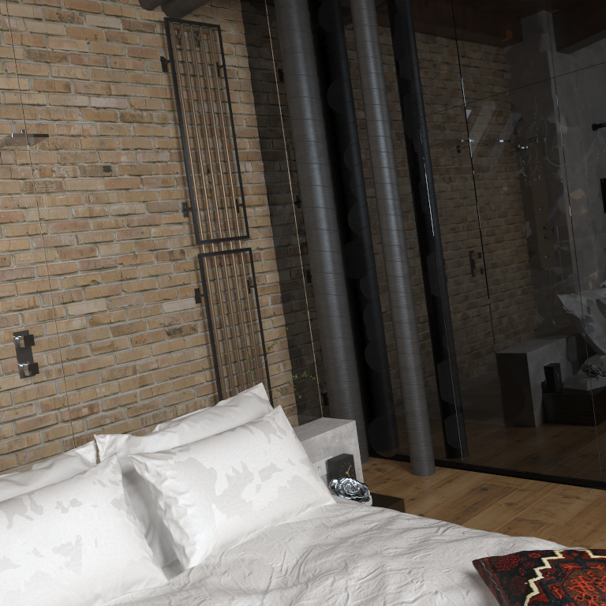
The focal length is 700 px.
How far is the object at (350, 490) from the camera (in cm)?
299.9
